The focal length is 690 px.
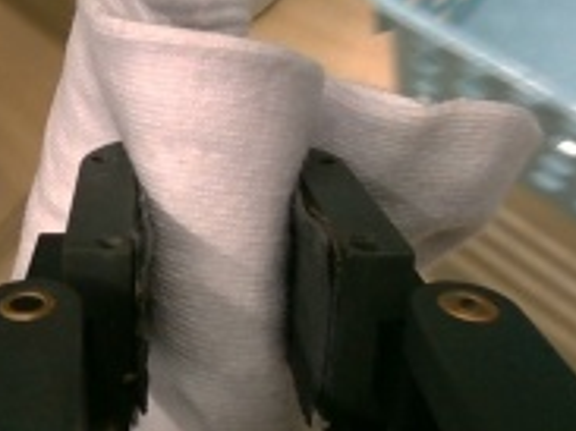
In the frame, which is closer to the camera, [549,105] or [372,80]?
[549,105]

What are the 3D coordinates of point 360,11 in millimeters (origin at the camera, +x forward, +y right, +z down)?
(283, 28, -83)

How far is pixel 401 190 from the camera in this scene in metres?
0.109

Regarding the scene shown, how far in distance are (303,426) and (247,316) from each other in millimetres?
20

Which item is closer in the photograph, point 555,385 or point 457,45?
point 555,385

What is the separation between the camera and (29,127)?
0.287 metres

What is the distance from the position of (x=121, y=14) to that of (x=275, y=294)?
0.043 metres

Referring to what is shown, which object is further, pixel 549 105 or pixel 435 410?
pixel 549 105

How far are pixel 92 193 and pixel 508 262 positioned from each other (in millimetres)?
192

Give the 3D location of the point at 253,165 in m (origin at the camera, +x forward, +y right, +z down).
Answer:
(0.087, -0.005, -0.006)

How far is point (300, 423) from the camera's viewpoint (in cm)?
10.0

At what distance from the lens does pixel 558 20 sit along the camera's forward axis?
10.60 inches

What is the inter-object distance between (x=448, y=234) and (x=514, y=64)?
0.075 m

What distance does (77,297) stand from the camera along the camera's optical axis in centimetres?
6.8

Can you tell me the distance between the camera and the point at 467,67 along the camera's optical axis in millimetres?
197

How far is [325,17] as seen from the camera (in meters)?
0.285

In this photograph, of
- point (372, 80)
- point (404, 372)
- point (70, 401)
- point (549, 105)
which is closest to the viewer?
point (70, 401)

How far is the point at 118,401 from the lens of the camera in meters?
0.077

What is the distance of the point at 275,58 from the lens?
8.5 cm

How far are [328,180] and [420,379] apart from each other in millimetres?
31

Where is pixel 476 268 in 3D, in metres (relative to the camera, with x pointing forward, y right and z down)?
(0.250, 0.061, 0.017)

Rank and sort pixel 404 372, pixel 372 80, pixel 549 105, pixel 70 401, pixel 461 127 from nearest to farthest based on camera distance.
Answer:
pixel 70 401 < pixel 404 372 < pixel 461 127 < pixel 549 105 < pixel 372 80
